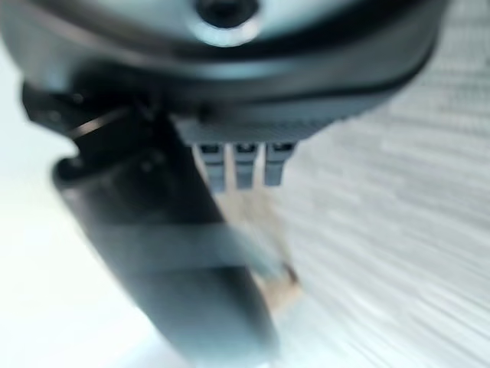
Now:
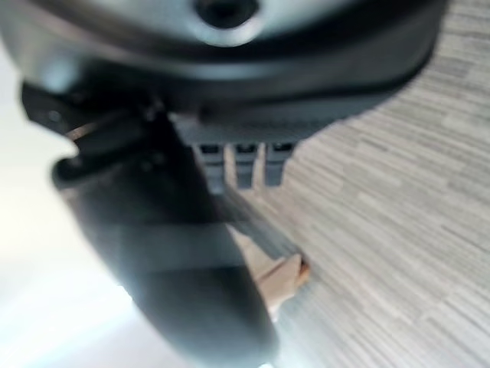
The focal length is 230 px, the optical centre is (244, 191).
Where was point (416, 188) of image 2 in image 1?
[375, 199]
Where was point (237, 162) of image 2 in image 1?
on the gripper
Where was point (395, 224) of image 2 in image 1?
[364, 232]
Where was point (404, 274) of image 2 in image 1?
[380, 275]
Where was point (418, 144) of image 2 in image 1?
[369, 162]
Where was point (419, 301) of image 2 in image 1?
[396, 299]
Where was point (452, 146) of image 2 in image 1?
[396, 162]
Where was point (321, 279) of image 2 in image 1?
[311, 290]
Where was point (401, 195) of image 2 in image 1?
[364, 206]
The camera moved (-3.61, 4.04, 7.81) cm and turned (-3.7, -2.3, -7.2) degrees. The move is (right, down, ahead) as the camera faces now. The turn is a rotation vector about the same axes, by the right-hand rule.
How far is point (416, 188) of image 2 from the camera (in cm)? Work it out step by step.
Match in image 1: (375, 199)
Lens distortion: small
With the camera's turn undone = (375, 199) rotated by (3.7, 2.3, 7.2) degrees = (386, 201)
Shift in x = 386 - 416 = -30 px
Pixels from centre = 386 - 244 = 142 px
Depth = (focal length * move right - pixels from centre * move ahead) / shift = (230 * (-3.61) - 142 * 7.81) / (-30) = (-830.3 - 1109.02) / (-30) = -1939.32 / (-30) = 64.6 cm
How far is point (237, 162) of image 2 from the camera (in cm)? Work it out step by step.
Match in image 1: it moves with the camera, so can't triangulate
Estimated depth ~ 16.4 cm
